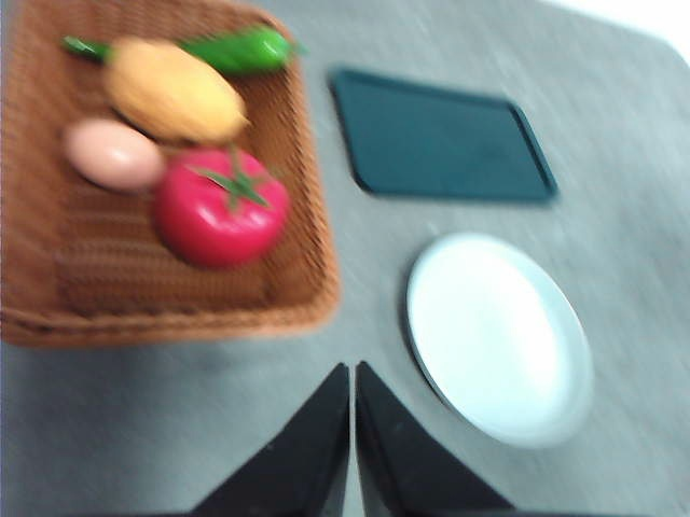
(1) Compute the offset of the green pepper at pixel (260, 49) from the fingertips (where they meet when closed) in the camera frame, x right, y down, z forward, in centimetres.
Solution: (-7.3, -19.4, 26.0)
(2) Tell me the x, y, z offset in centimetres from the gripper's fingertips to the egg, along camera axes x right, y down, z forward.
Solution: (-15.6, -9.8, 19.3)
